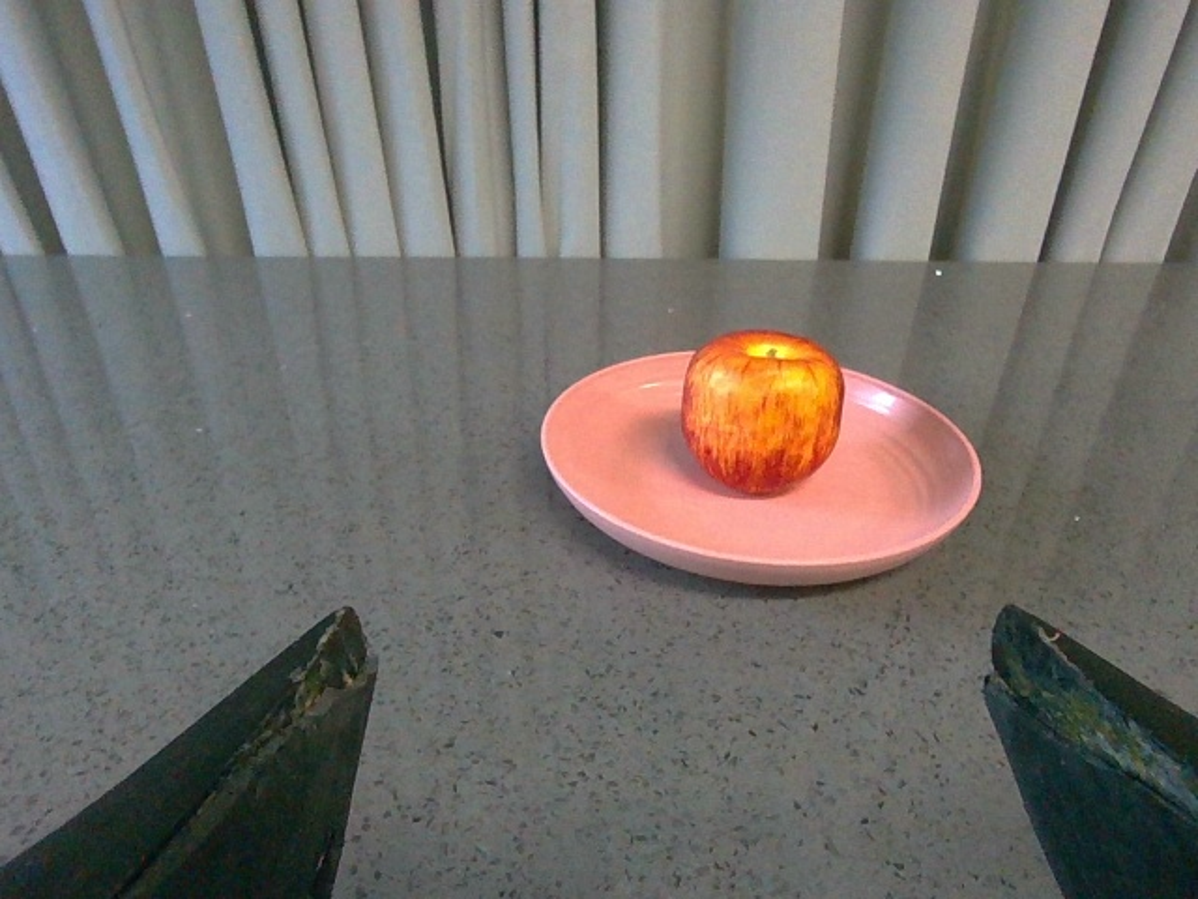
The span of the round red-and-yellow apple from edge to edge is 65 mm.
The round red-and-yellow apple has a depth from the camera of 292 mm.
